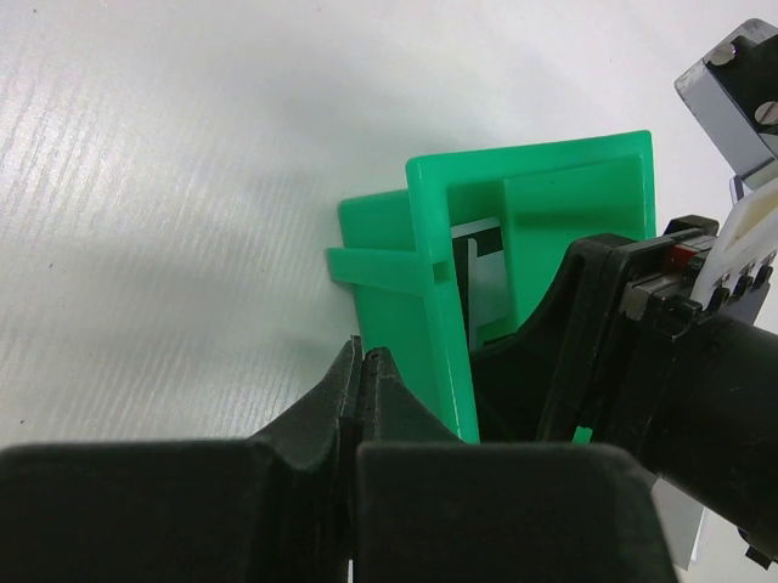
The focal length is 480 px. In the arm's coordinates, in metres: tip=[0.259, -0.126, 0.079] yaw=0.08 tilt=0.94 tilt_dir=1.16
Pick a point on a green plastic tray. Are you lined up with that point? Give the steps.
Green plastic tray: at (552, 194)
Spot straight below the gripper: (294, 330)
Error right in the image ~ 0.120 m
Error up in the image ~ 0.062 m
Image right, in the arm's axes = (cos(yaw), sin(yaw)) = (cos(0.08), sin(0.08)) = (0.997, 0.080)
Image up, in the arm's axes = (-sin(yaw), cos(yaw)) = (-0.080, 0.997)
Move = error right * image right + error up * image up = 0.120 * (0.997, 0.080) + 0.062 * (-0.080, 0.997) = (0.115, 0.071) m
Target = tip + move = (0.259, -0.126) + (0.115, 0.071) = (0.374, -0.055) m
Length of the move = sqrt(0.115**2 + 0.071**2) = 0.135 m
Lined up (within 0.02 m)? 0.135 >= 0.02, so no
